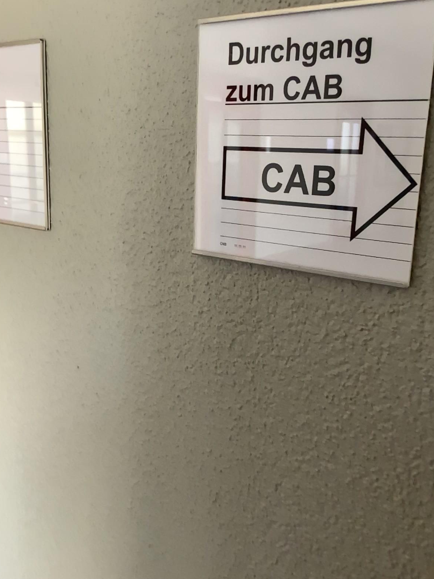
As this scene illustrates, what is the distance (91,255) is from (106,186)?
82 mm

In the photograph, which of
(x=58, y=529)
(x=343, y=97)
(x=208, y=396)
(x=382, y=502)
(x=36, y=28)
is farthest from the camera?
(x=58, y=529)

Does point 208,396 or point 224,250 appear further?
point 208,396

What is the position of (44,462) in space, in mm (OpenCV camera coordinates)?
(-230, 232, 794)

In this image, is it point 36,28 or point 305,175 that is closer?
point 305,175

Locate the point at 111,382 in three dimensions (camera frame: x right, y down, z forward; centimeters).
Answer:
(-12, 11, 69)

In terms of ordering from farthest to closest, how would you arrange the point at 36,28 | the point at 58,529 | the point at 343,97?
the point at 58,529, the point at 36,28, the point at 343,97

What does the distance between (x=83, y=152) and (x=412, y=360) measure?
41 centimetres

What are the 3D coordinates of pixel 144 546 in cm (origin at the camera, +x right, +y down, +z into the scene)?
(-9, 30, 70)

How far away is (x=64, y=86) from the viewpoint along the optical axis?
66 cm

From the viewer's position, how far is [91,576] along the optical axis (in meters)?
0.77

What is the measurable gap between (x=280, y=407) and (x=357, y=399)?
0.08 m

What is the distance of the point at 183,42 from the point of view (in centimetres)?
56

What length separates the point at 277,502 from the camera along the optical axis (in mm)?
581

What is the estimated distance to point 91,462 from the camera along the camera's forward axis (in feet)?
2.41

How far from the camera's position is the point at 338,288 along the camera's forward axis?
0.51 metres

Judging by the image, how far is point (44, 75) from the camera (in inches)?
26.4

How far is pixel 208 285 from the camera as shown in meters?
0.59

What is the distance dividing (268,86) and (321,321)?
0.21 m

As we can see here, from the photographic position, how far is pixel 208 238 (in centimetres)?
57

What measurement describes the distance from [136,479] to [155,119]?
0.41 m

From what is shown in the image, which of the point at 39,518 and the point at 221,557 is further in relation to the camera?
the point at 39,518

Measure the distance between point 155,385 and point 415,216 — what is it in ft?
1.10
